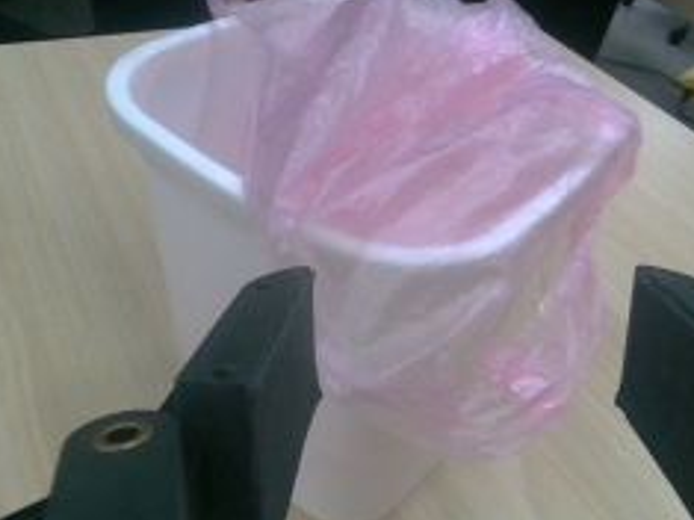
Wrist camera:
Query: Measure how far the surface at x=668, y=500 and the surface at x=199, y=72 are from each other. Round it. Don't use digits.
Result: twenty-six centimetres
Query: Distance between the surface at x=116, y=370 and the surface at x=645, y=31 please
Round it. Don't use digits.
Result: two hundred sixty centimetres
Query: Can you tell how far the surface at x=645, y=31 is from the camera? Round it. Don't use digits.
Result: two hundred thirty-seven centimetres
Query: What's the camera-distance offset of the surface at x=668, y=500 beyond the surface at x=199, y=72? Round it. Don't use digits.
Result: six centimetres
